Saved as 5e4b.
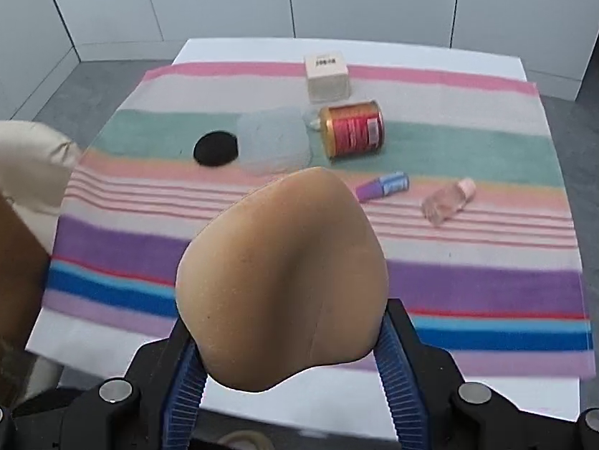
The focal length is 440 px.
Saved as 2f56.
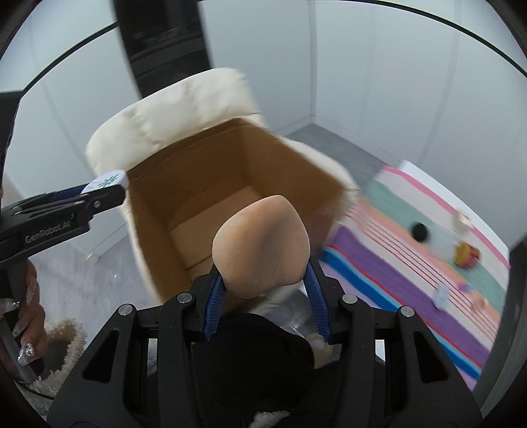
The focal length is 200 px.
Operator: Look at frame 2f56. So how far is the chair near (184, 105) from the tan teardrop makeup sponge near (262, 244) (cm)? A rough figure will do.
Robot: about 55 centimetres
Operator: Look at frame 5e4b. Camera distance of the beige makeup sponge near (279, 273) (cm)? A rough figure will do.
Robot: about 10 centimetres
